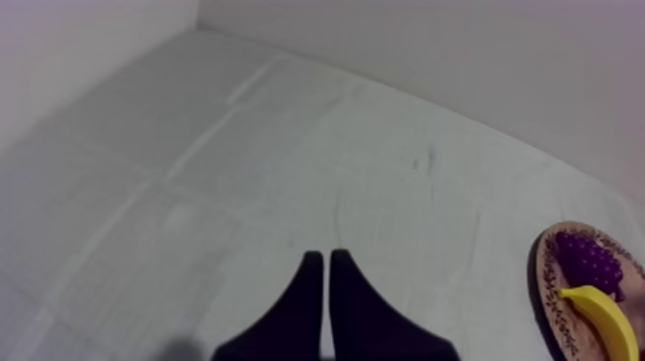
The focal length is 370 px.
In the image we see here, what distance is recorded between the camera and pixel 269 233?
0.36 m

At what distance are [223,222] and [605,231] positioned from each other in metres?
0.60

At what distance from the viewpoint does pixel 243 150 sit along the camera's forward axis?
0.44m

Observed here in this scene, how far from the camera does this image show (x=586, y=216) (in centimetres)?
51.9

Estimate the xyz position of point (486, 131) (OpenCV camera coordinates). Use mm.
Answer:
(297, -95, 624)

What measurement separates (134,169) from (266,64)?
323 mm

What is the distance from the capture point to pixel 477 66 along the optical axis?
59.4cm

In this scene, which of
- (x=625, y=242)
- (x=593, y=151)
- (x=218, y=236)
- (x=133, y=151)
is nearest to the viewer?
(x=218, y=236)

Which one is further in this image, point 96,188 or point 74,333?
point 96,188

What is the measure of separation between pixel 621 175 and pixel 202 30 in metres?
0.94

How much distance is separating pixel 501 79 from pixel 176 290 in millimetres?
606

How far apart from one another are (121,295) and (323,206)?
0.742ft

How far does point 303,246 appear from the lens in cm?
35.7

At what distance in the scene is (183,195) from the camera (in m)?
0.37

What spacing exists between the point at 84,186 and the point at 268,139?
0.23 meters

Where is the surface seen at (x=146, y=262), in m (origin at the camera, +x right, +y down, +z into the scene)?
(-0.156, 0.070, 0.299)

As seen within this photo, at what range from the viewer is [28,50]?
0.34 m

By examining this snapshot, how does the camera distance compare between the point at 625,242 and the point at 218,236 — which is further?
the point at 625,242

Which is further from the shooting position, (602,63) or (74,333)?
(602,63)

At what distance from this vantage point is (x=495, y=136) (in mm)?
622

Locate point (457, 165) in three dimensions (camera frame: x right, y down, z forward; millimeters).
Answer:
(198, -26, 520)

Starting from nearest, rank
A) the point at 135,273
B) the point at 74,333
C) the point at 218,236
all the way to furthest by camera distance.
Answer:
the point at 74,333 < the point at 135,273 < the point at 218,236

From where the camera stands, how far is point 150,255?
305mm
